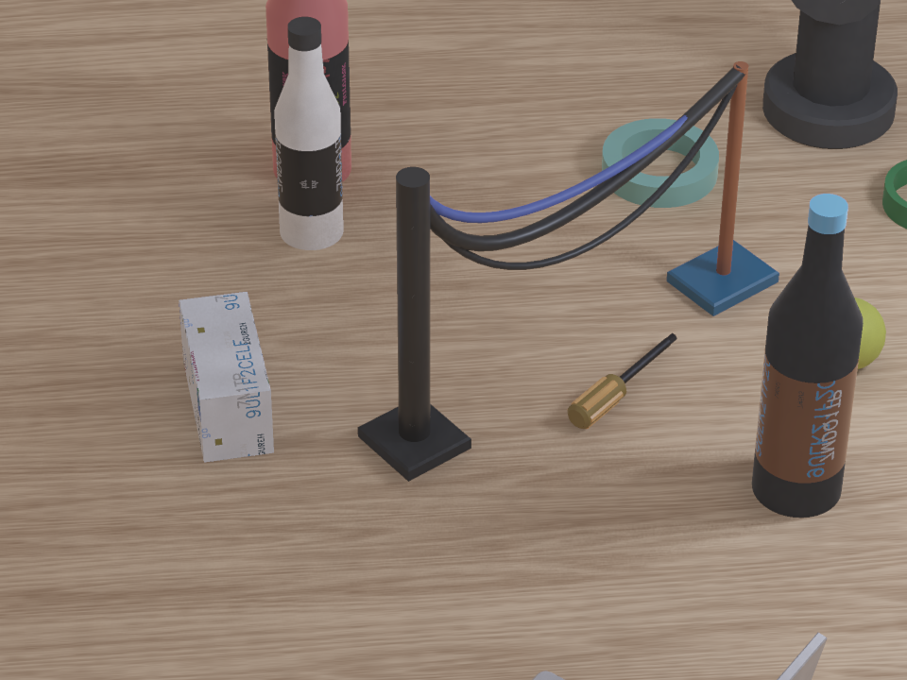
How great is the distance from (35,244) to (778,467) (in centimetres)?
75.2

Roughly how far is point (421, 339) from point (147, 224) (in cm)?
43.1

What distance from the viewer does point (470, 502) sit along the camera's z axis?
237.0 centimetres

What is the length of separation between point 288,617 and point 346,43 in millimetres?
611

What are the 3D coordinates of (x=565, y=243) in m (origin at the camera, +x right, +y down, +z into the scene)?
(0.105, -0.091, 2.639)

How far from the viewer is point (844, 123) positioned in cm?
273.1

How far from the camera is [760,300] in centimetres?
257.5

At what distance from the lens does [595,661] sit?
223.2 centimetres

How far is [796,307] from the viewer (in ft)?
7.33

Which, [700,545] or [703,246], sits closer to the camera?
[700,545]

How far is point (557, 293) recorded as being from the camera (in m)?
2.58

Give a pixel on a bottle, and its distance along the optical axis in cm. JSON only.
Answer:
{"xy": [809, 375], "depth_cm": 225.6}

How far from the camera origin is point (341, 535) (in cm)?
233.9

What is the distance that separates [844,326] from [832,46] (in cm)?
54.2

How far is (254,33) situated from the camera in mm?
2901

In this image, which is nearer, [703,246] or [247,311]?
[247,311]

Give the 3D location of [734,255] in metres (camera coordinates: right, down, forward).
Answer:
(0.260, -0.078, 2.602)

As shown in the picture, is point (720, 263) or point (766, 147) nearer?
point (720, 263)
